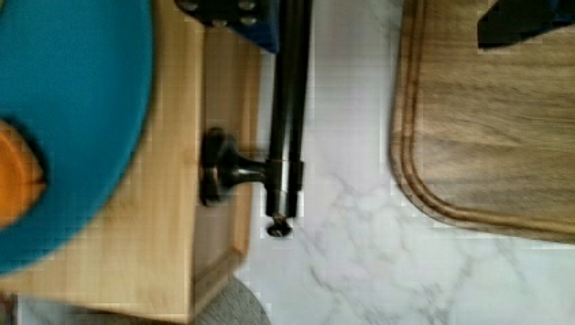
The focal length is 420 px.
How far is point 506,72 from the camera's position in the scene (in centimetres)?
30.3

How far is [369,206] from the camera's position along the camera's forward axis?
338 millimetres

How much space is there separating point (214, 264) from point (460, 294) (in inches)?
7.57

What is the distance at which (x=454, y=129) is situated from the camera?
311 millimetres

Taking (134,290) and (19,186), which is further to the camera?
(134,290)

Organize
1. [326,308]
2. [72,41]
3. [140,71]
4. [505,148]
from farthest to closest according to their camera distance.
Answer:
1. [326,308]
2. [505,148]
3. [72,41]
4. [140,71]

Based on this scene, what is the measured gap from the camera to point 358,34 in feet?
1.097

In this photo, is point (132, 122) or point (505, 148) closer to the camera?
point (132, 122)

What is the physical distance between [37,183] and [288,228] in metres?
0.141

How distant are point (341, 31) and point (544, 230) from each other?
0.213m

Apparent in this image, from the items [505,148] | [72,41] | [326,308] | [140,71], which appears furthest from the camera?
[326,308]

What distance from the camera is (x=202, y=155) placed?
0.806 ft

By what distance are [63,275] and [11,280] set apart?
0.035 m

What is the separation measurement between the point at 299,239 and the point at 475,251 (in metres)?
0.139

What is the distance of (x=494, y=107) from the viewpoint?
0.305 metres

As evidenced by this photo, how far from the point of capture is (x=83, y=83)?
228mm

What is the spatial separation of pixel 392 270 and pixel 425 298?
33 mm

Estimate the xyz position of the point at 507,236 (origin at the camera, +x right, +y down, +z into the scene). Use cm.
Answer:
(15.7, 5.7, 30.7)

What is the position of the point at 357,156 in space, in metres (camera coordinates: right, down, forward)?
(0.051, -0.001, 0.338)

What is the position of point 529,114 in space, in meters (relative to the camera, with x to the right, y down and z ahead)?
(0.169, -0.031, 0.301)

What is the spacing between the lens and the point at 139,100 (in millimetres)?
205

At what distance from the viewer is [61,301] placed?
242 mm

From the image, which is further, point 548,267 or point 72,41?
point 548,267
